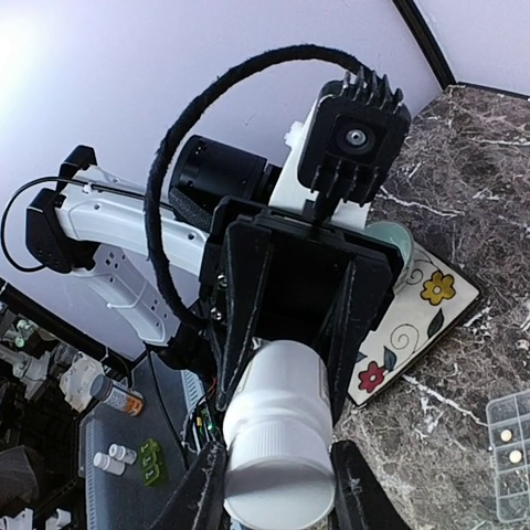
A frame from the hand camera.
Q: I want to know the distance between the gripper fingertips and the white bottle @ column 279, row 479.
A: 0.017 m
